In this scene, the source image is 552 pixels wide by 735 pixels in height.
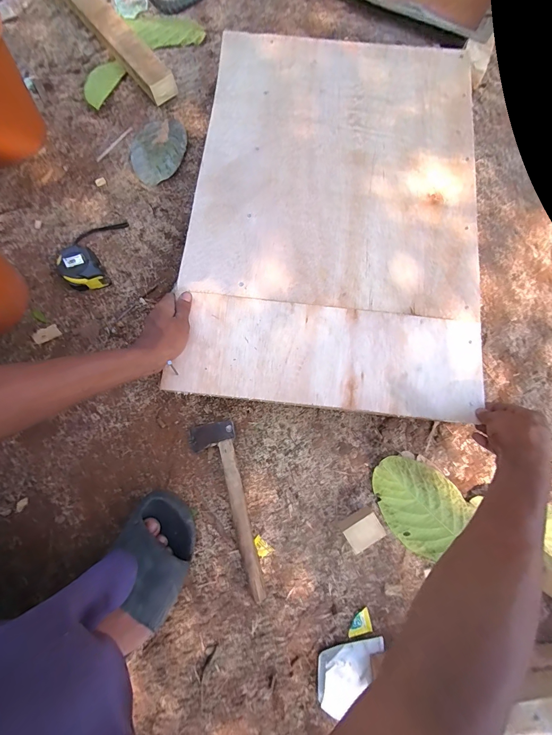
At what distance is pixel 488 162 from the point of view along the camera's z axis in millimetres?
624

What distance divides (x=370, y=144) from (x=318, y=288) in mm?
299

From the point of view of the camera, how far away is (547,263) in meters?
0.585

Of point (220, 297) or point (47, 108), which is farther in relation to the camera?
point (47, 108)

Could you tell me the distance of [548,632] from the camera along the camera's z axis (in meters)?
0.462

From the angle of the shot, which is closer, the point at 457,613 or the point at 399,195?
the point at 457,613

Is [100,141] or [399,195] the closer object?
[399,195]

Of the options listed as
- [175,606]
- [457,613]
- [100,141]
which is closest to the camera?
[457,613]

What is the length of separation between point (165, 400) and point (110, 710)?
39.2cm

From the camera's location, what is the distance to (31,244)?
564 millimetres

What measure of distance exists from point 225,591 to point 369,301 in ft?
1.619

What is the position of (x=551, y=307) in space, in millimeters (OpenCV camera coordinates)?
(515, -113, 566)

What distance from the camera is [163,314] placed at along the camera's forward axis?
1.428ft

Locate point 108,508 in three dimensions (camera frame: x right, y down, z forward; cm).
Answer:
(-25.8, 21.7, 46.7)

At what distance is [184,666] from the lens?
0.427 metres

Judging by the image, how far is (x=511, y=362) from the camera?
53.9 centimetres

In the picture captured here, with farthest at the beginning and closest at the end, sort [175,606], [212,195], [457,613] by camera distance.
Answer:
[212,195]
[175,606]
[457,613]

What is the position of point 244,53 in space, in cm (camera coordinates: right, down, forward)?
(-6.1, -60.5, 58.2)

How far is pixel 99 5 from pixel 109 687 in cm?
104.6

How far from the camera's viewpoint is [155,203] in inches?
22.88

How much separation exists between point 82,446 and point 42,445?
0.202 feet

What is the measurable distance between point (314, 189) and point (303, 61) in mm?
273

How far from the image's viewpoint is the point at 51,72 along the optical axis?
627 mm
